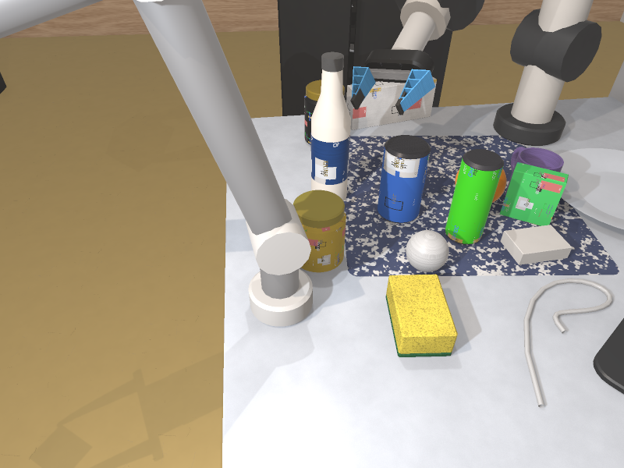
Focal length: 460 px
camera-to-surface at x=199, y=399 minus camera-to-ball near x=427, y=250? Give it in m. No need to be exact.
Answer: 0.57 m
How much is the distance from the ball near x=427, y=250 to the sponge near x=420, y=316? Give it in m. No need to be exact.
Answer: 0.11 m
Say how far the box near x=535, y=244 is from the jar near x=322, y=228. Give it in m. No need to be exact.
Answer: 0.31 m
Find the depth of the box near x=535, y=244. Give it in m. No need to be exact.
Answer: 0.64 m
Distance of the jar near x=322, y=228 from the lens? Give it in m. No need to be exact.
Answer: 0.58 m
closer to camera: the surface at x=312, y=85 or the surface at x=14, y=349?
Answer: the surface at x=312, y=85
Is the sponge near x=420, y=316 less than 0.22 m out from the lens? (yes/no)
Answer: no
